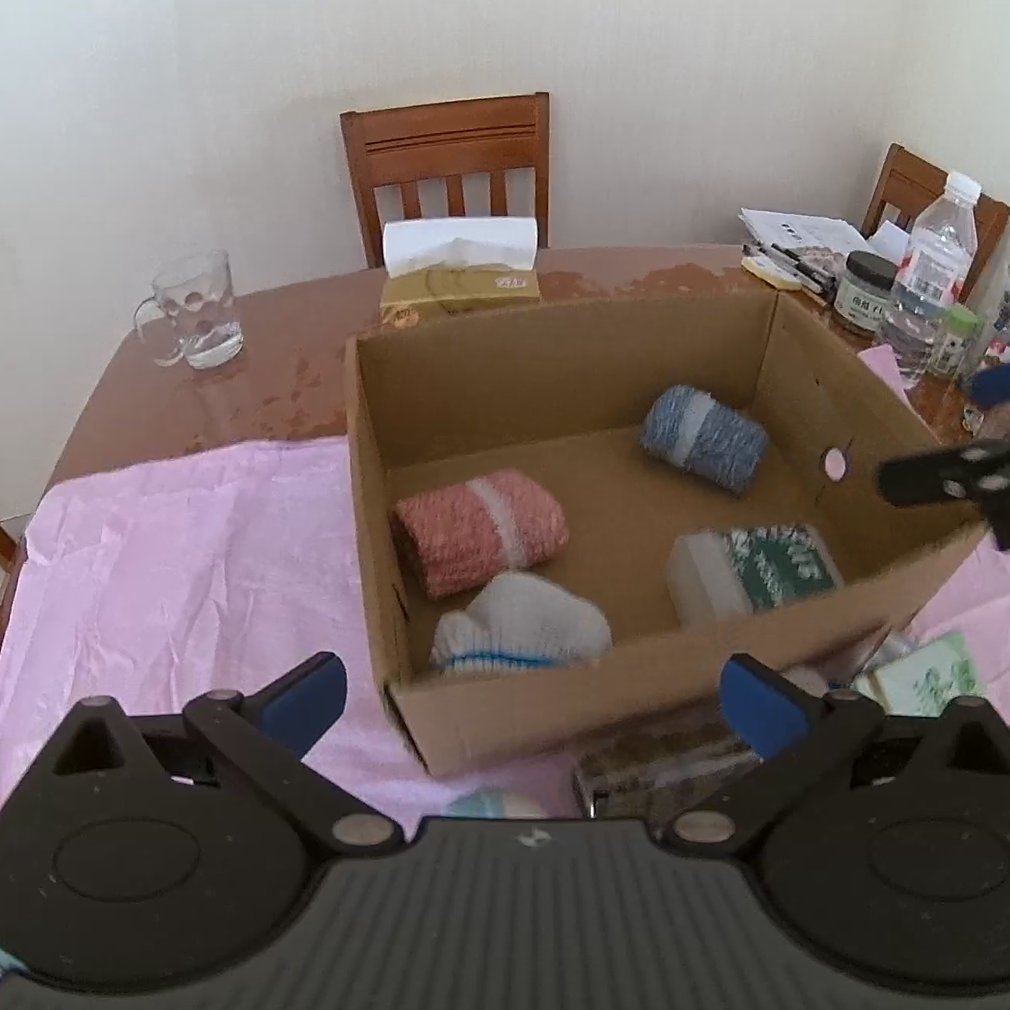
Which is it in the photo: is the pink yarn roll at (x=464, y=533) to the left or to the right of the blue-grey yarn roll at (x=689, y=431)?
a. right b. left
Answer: b.
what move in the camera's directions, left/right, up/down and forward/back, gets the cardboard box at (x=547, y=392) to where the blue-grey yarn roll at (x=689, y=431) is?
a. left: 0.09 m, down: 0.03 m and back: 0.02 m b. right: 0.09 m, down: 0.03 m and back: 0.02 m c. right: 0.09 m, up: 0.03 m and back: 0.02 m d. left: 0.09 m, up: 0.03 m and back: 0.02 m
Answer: b.
